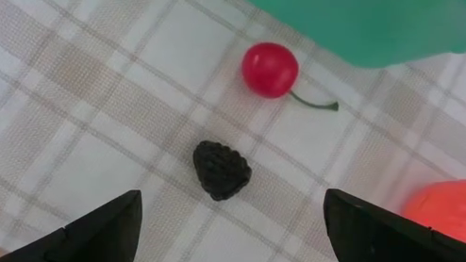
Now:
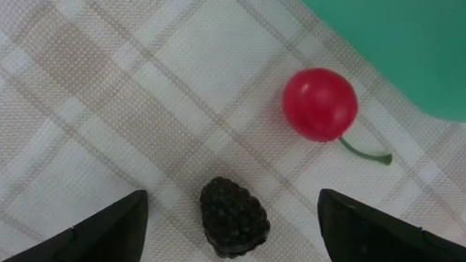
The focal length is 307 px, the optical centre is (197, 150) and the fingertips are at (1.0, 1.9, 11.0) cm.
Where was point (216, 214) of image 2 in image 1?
[206, 166]
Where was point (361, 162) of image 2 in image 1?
[316, 112]
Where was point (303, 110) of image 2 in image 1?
[257, 77]
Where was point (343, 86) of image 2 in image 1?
[283, 52]
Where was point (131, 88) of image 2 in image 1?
[125, 85]
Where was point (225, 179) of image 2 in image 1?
[210, 141]
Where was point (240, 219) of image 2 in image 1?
[224, 165]
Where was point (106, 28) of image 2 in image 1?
[98, 43]
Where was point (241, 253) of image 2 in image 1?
[231, 193]
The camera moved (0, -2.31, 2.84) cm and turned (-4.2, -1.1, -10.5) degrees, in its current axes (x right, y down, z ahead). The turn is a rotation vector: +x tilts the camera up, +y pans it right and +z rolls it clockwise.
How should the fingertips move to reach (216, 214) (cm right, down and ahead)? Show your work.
Same point in image 1: (206, 166)
Lens distortion: small
With the camera's turn undone = (206, 166) rotated by (4.2, 1.1, 10.5) degrees = (211, 146)
Disparity in y = 146 - 214 = -68 px
Pixels from centre = 146 - 150 = -4 px
Depth = (focal length * move down - pixels from centre * move ahead) / disparity = (307 * (-2.31) - (-4) * 2.84) / (-68) = (-709.17 - (-11.36)) / (-68) = -697.81 / (-68) = 10.3 cm
Right of the camera = (x - centre x) * depth / focal length = (216 - 197) * 10.3 / 307 = 0.6 cm
Down from the camera = (y - centre y) * depth / focal length = (214 - 150) * 10.3 / 307 = 2.1 cm
From the fingertips = (right, down, depth) - fingertips = (0.6, 2.1, 10.3) - (1.0, 1.9, 11.0) = (-0.4, 0.2, -0.7) cm
Would closing now pinch that exact spot? yes
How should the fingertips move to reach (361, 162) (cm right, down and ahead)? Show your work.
Same point in image 1: (316, 112)
Lens distortion: small
With the camera's turn undone = (316, 112) rotated by (4.2, 1.1, 10.5) degrees = (331, 112)
Disparity in y = 112 - 162 = -50 px
Pixels from centre = 112 - 150 = -38 px
Depth = (focal length * move down - pixels from centre * move ahead) / disparity = (307 * (-2.31) - (-38) * 2.84) / (-50) = (-709.17 - (-107.92)) / (-50) = -601.25 / (-50) = 12.0 cm
Right of the camera = (x - centre x) * depth / focal length = (361 - 197) * 12.0 / 307 = 6.4 cm
Down from the camera = (y - centre y) * depth / focal length = (162 - 150) * 12.0 / 307 = 0.5 cm
From the fingertips = (right, down, depth) - fingertips = (6.4, 0.5, 12.0) - (1.0, 1.9, 11.0) = (5.4, -1.4, 1.0) cm
Would closing now pinch that exact spot? no
